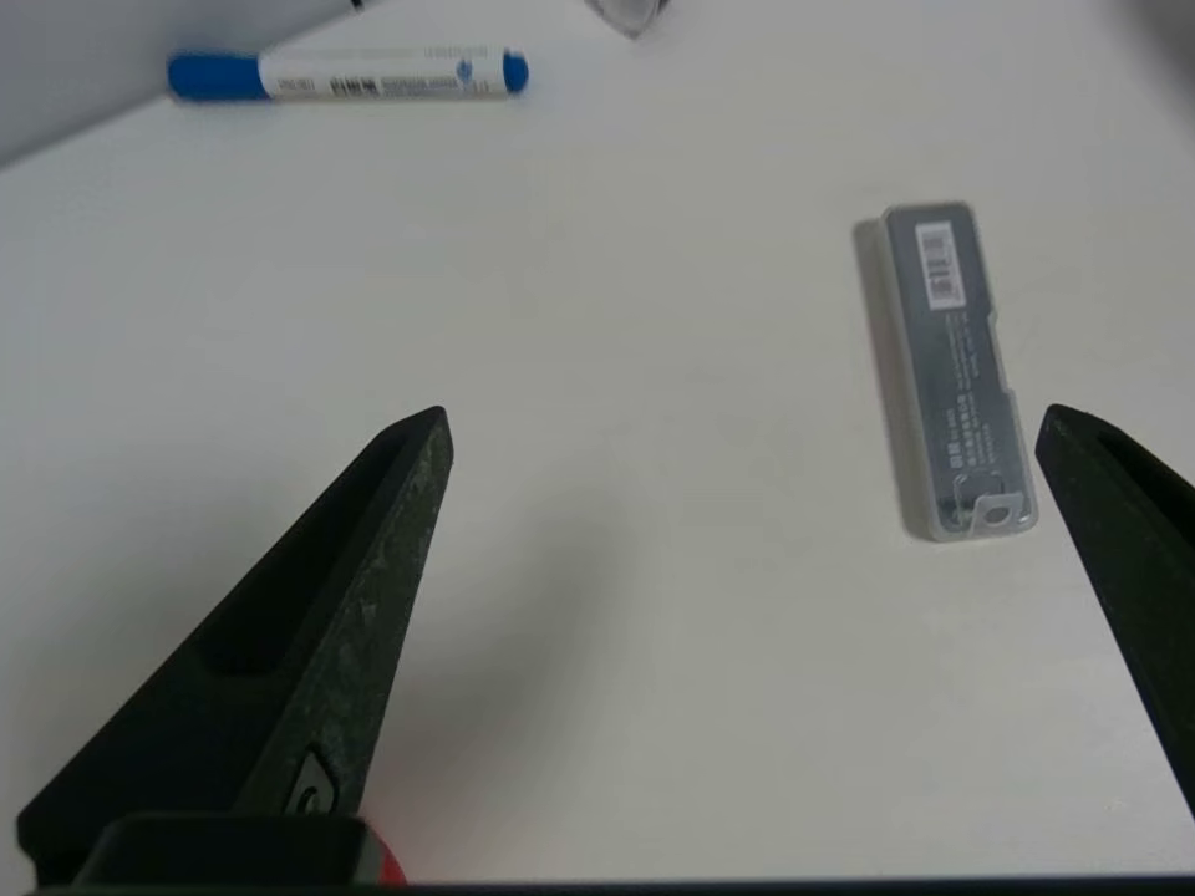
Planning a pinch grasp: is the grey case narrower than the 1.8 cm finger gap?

no

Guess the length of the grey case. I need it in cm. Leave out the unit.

12.4

